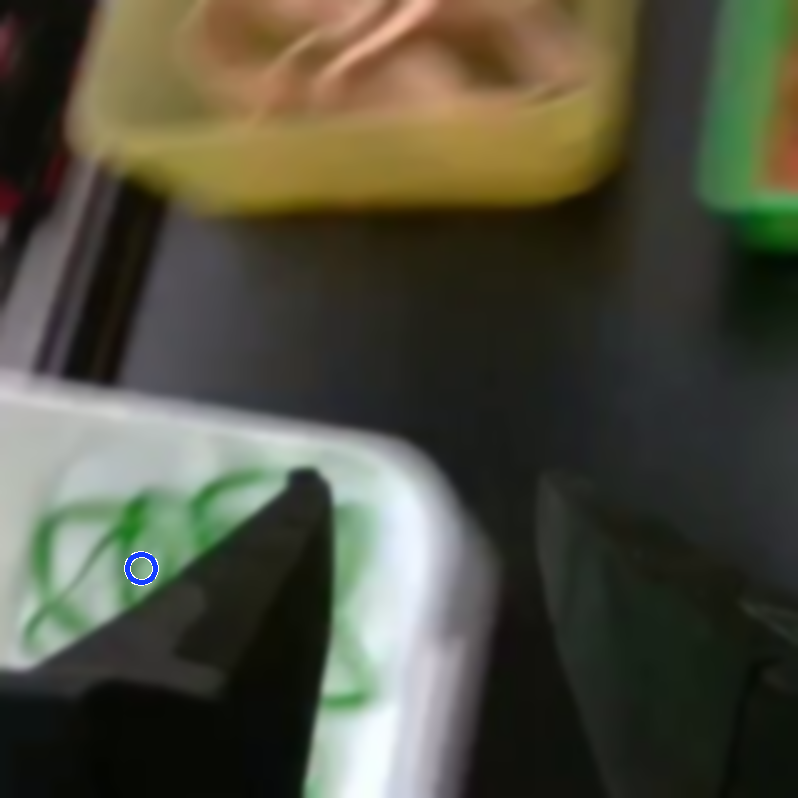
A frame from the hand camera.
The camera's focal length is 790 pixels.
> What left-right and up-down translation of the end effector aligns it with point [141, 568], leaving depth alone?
Shift 92 mm to the left and 110 mm down.
